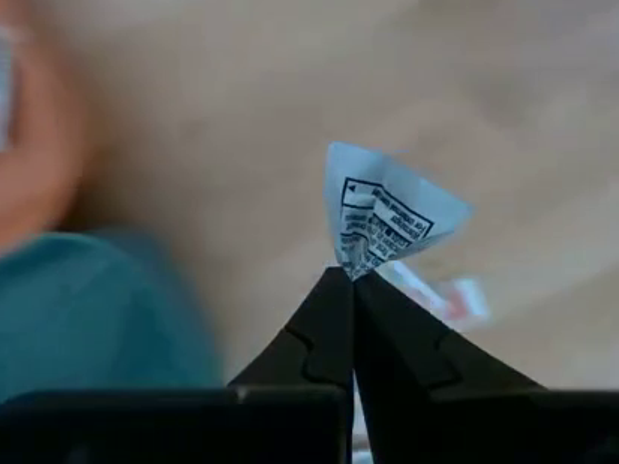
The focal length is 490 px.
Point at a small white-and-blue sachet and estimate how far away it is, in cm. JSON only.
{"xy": [385, 213], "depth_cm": 10.3}
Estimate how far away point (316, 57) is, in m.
0.249
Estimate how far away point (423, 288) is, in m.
0.277
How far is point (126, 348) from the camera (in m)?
0.270
